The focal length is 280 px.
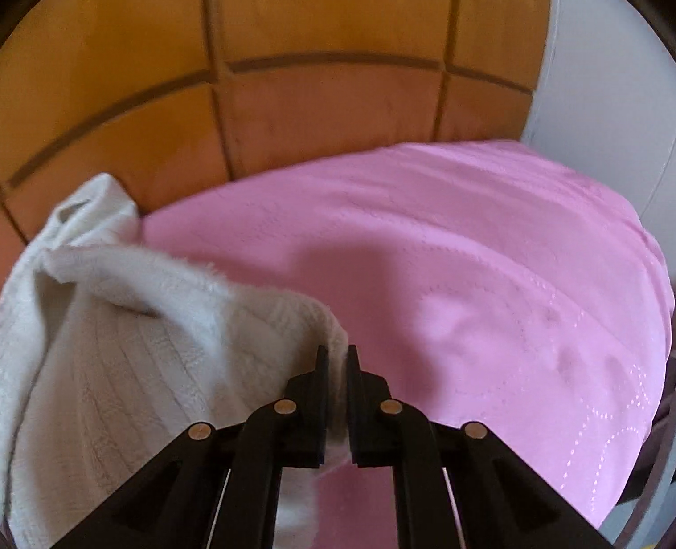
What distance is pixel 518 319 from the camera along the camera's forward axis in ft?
0.62

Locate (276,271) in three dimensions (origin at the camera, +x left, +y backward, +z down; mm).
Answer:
(53, -232, -3)

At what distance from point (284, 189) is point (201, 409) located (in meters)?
0.26

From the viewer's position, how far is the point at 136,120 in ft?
0.68

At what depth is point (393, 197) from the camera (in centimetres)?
31.1

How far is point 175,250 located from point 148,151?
135 mm

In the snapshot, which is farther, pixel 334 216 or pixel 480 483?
pixel 334 216

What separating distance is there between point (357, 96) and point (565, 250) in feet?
1.11

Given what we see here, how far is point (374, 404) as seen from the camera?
0.08 meters

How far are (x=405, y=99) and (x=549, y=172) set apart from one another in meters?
0.31

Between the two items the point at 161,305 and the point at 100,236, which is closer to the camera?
the point at 161,305

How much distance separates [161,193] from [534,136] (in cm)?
94.7

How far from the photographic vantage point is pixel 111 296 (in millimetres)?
170

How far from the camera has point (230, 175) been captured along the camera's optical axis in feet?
1.09

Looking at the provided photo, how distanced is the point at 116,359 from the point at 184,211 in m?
0.20

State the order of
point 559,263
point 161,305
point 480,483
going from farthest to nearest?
point 559,263
point 161,305
point 480,483

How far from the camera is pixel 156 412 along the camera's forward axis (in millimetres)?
137

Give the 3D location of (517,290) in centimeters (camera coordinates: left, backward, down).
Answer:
(-16.0, -20.6, 1.3)

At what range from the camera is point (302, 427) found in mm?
70

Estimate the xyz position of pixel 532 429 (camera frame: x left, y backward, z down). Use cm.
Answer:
(-13.6, -13.1, 10.5)

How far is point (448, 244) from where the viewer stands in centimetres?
25.0

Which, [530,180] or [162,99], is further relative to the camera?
[530,180]

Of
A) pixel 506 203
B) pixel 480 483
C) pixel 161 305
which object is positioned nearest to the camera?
pixel 480 483
